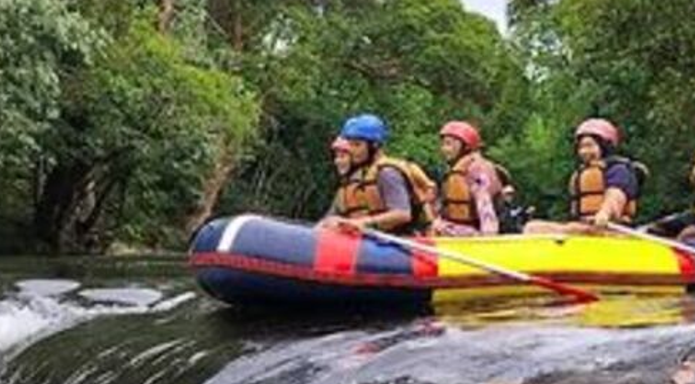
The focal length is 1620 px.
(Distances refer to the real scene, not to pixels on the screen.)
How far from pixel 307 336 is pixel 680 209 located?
1632 cm

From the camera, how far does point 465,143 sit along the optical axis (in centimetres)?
1102

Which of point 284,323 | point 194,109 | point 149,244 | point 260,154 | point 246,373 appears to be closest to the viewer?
point 246,373

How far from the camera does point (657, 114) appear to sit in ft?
71.4

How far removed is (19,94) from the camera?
17823 mm

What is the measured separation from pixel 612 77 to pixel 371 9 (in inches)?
594

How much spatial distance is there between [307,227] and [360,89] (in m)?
27.0

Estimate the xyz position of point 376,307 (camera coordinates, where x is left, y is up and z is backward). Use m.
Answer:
(-0.17, -0.67, -9.41)

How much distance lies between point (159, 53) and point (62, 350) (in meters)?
13.7

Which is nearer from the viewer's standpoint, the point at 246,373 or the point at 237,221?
the point at 246,373

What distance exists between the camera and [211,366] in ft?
24.9

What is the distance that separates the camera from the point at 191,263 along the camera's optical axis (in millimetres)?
9394

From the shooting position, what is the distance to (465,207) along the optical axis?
11523 mm

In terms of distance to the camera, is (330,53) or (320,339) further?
(330,53)

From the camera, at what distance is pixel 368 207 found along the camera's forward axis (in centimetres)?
1048

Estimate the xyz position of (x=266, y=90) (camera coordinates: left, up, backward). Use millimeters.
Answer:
(1623, 2018, -32352)

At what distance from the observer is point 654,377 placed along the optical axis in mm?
5843

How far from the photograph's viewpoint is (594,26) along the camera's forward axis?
65.6ft

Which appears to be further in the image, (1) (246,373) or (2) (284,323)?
(2) (284,323)

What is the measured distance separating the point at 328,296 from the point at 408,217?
1.27 m

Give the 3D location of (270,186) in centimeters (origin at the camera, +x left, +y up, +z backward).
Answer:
(171, 12, -3590)

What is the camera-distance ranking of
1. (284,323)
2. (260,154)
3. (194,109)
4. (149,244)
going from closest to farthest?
(284,323), (194,109), (149,244), (260,154)

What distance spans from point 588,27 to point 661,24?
1.15 meters
